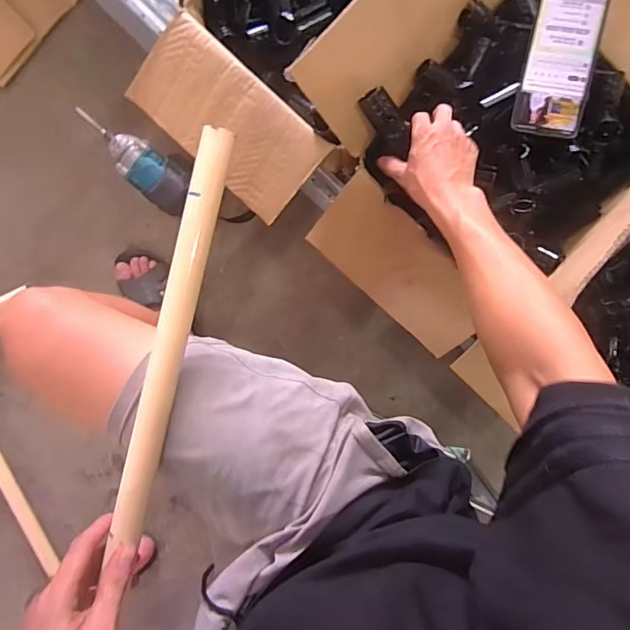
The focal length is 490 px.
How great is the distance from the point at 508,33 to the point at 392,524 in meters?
0.56

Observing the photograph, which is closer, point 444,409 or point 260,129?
point 260,129

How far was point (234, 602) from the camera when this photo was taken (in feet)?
1.49

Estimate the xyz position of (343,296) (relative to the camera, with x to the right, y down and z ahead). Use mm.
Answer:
(53, -35, 907)

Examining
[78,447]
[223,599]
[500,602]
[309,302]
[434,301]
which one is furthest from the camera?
[78,447]

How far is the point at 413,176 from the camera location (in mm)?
538

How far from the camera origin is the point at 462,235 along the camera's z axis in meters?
0.47

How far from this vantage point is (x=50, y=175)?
920mm

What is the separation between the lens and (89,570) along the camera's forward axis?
1.350 feet

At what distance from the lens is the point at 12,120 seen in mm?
914

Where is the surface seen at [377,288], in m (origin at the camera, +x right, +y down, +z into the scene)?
(0.089, -0.038, 0.692)

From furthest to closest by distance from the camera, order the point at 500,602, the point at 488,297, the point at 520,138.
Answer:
the point at 520,138
the point at 488,297
the point at 500,602

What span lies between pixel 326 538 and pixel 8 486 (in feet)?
2.63

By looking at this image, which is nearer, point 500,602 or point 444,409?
point 500,602

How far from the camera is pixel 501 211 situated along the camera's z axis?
59.5 cm

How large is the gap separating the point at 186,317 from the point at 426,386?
2.006ft

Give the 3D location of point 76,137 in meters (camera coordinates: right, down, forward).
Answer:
(-0.440, -0.329, 0.905)

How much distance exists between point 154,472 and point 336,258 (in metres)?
0.39

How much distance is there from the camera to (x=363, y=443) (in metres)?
0.45

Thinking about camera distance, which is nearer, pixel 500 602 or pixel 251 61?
pixel 500 602

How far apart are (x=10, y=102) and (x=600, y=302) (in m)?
1.06

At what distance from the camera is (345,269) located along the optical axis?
2.301 feet

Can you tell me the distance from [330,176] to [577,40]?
356mm
